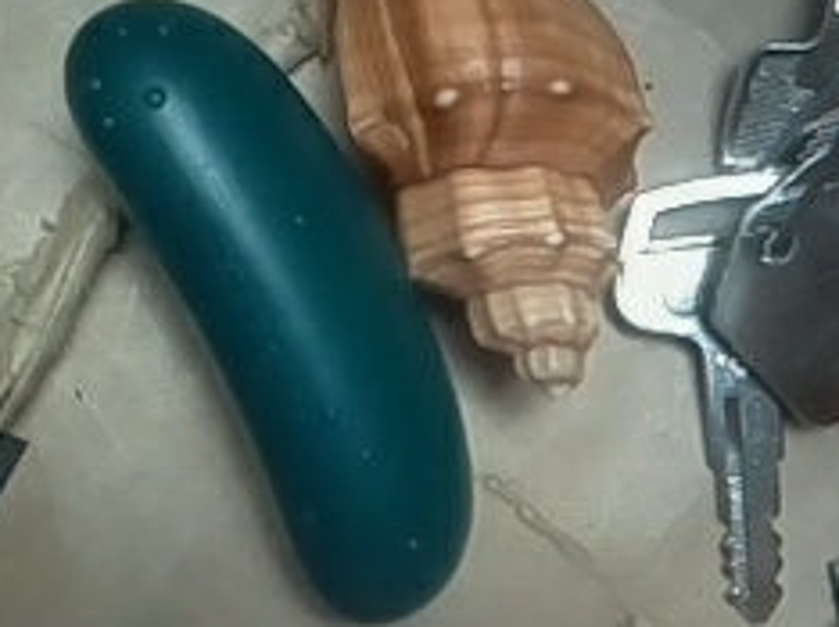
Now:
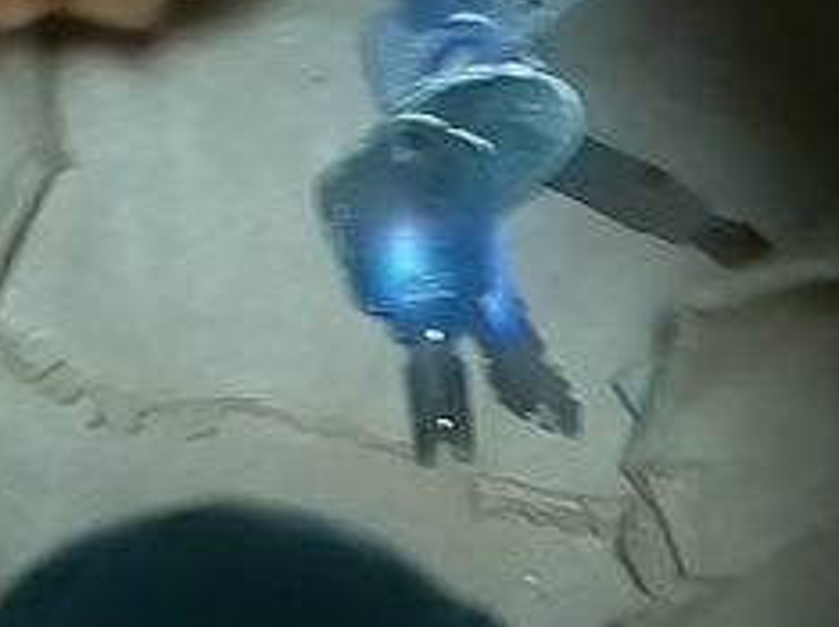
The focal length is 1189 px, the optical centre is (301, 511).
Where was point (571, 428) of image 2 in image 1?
[764, 600]
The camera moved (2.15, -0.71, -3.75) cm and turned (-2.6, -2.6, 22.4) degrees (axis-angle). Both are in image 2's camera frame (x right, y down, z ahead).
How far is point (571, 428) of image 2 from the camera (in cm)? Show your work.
In image 1: (764, 600)
Lens distortion: small
Corrected for the turn = (764, 600) rotated by (2.6, 2.6, -22.4) degrees = (815, 351)
Parallax in x = 815 - 571 = 244 px
Pixels from centre = 815 - 301 = 514 px
Depth = (focal length * move right - pixels from centre * move ahead) / parallax = (1189 * 2.15 - 514 * (-3.75)) / 244 = (2556.35 - (-1927.5)) / 244 = 4483.85 / 244 = 18.4 cm
